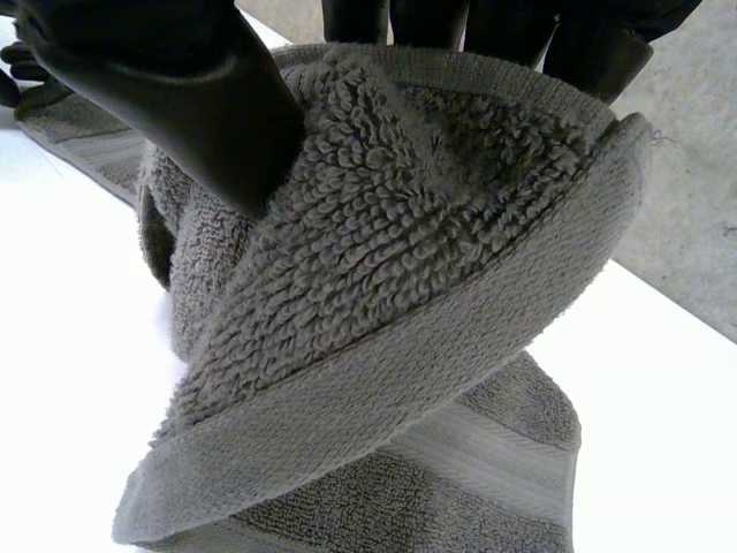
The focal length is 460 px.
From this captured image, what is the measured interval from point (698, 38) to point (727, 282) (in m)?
0.29

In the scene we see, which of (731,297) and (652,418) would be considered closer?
(652,418)

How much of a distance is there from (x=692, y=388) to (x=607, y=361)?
0.10 metres

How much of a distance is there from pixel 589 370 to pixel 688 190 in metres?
0.29

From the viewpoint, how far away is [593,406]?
386 millimetres

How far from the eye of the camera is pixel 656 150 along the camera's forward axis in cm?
55.5

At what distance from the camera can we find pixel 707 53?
0.50 m

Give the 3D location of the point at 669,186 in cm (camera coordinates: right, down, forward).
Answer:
(37.9, -10.8, 55.8)

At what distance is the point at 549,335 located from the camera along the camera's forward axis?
0.44 m

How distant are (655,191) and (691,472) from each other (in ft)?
1.15

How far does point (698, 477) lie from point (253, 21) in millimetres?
948

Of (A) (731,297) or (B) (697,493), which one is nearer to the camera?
(B) (697,493)

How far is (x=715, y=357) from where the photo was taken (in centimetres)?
52.0

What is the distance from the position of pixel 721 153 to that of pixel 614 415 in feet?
1.16

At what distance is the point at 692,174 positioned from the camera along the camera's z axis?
54.1 centimetres

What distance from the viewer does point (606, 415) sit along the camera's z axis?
383 mm

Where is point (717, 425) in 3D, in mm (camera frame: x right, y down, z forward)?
(331, 143, 421)

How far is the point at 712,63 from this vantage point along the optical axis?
0.50 metres

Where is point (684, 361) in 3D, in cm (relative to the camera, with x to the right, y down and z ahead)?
(34.9, 9.6, 49.0)

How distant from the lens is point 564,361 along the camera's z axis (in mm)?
418
